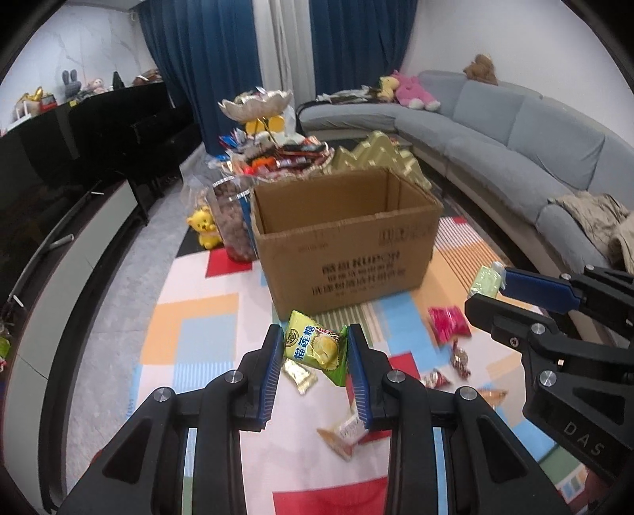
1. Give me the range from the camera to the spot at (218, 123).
~208.5 centimeters
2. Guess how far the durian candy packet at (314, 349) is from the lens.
~10.9 centimeters
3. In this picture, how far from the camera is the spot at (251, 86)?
~189.0 centimeters
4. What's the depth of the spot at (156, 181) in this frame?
~169.1 centimeters
